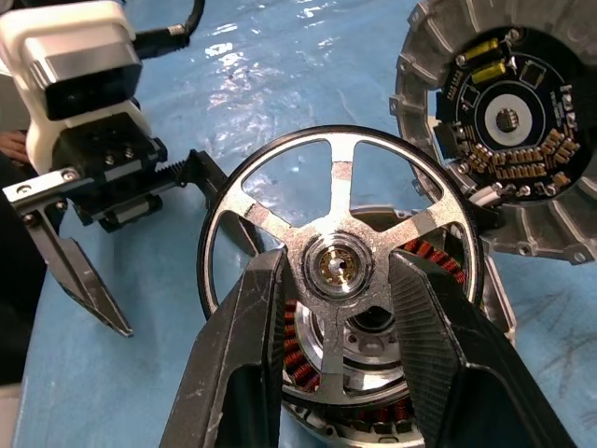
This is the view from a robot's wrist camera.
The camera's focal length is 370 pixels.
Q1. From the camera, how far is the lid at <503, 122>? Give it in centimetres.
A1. 11.6 cm.

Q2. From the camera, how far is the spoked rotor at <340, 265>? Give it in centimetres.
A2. 10.0 cm.

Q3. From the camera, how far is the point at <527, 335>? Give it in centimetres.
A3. 14.8 cm.

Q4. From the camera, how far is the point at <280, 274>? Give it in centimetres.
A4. 8.4 cm.

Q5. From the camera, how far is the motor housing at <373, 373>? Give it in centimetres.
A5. 12.0 cm.

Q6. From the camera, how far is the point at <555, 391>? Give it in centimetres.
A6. 13.4 cm.

